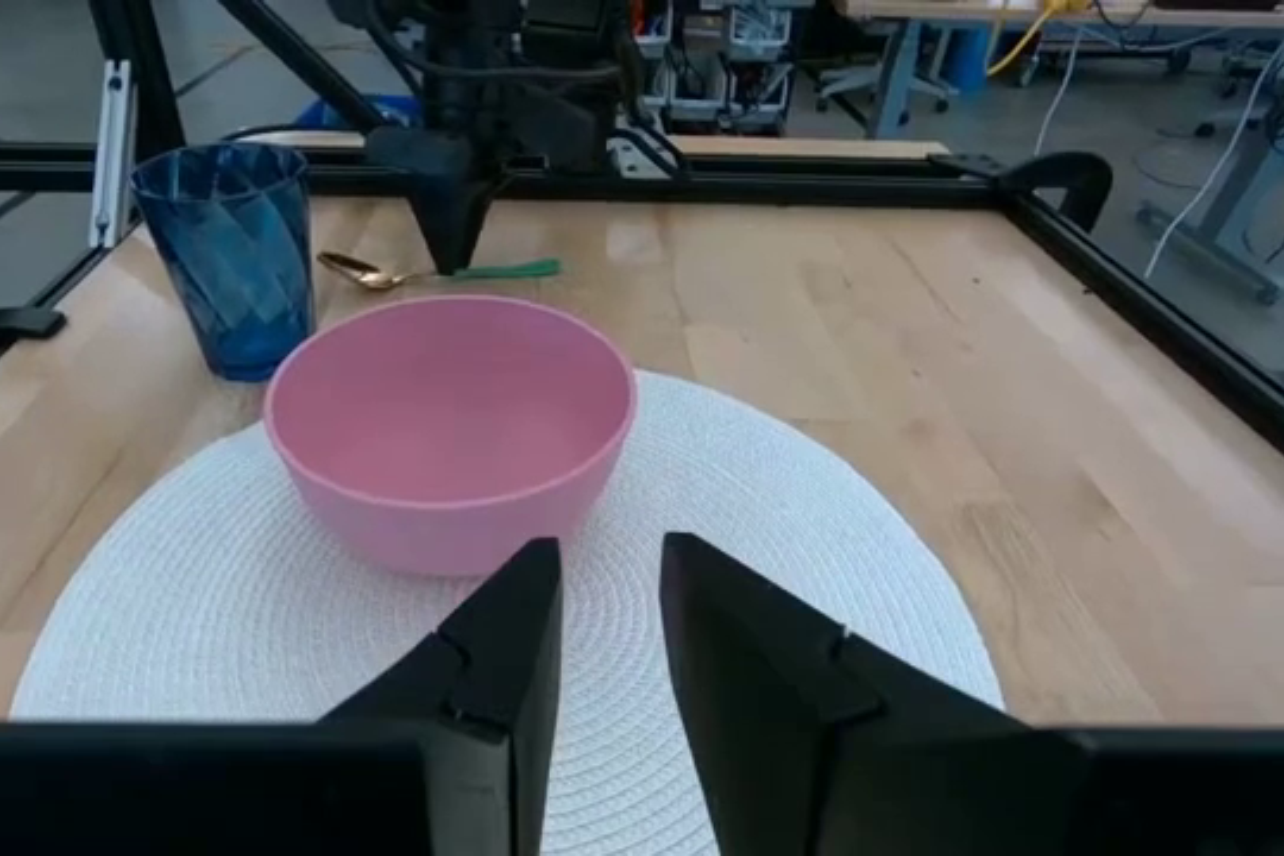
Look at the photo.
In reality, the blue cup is 7.3 centimeters wide.
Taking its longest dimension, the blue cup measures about 13.2 centimeters.
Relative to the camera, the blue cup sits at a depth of 41.7 centimeters.
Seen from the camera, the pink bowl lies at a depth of 38.7 centimeters.
